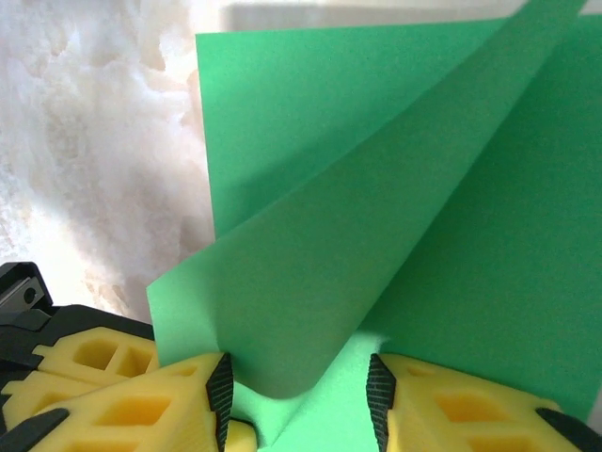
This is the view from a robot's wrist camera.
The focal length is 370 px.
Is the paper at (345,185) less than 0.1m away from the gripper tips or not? yes
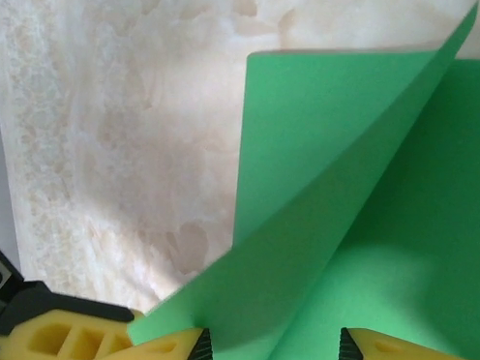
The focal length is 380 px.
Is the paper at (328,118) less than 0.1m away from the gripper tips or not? yes
